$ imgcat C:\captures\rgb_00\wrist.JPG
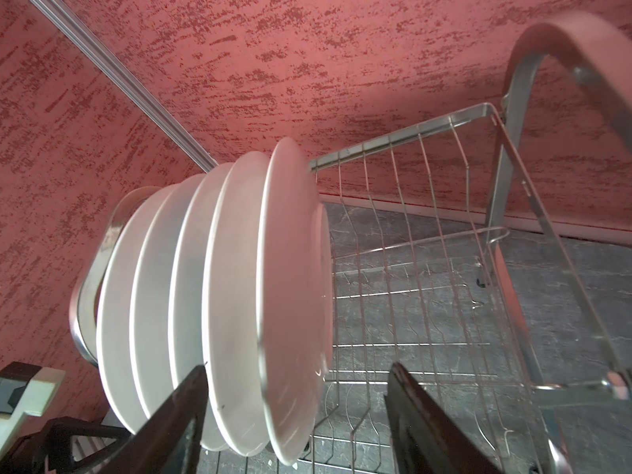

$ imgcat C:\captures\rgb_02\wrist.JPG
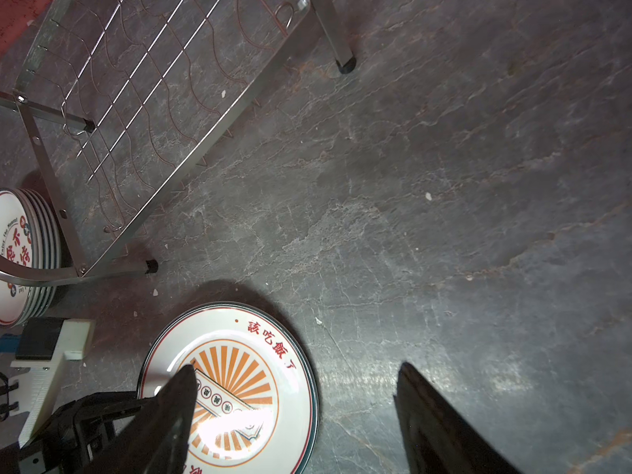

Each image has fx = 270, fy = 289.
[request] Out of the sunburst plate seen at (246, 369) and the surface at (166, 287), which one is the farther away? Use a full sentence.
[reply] Measured from the camera, the farther of the sunburst plate seen at (246, 369) and the surface at (166, 287) is the surface at (166, 287).
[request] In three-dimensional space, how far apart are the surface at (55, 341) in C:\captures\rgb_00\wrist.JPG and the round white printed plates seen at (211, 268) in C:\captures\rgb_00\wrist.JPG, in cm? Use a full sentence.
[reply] The distance separating the surface at (55, 341) in C:\captures\rgb_00\wrist.JPG and the round white printed plates seen at (211, 268) in C:\captures\rgb_00\wrist.JPG is roughly 75.6 cm.
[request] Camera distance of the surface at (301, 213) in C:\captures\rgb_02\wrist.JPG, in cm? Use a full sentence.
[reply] The surface at (301, 213) in C:\captures\rgb_02\wrist.JPG has a depth from the camera of 25.8 cm.
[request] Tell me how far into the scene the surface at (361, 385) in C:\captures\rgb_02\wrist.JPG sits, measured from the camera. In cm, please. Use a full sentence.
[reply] The range from the camera to the surface at (361, 385) in C:\captures\rgb_02\wrist.JPG is 24.2 cm.
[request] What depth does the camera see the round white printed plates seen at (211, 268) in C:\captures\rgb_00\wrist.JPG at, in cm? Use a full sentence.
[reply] The distance between the lens and the round white printed plates seen at (211, 268) in C:\captures\rgb_00\wrist.JPG is 10.7 cm.
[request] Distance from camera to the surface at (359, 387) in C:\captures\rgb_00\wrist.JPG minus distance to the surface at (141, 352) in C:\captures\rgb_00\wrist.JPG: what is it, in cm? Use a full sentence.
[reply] From the camera, the surface at (359, 387) in C:\captures\rgb_00\wrist.JPG is more distant than the surface at (141, 352) in C:\captures\rgb_00\wrist.JPG by 34.5 cm.
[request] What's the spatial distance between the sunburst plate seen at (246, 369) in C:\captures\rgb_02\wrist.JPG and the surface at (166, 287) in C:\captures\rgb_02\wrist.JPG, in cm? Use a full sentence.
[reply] Going straight from the sunburst plate seen at (246, 369) in C:\captures\rgb_02\wrist.JPG to the surface at (166, 287) in C:\captures\rgb_02\wrist.JPG covers 14.2 cm.
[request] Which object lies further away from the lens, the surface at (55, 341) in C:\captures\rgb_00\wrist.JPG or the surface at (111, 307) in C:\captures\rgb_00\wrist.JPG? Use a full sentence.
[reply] Comparing the surface at (111, 307) in C:\captures\rgb_00\wrist.JPG and the surface at (55, 341) in C:\captures\rgb_00\wrist.JPG, the more distant object is the surface at (55, 341) in C:\captures\rgb_00\wrist.JPG.
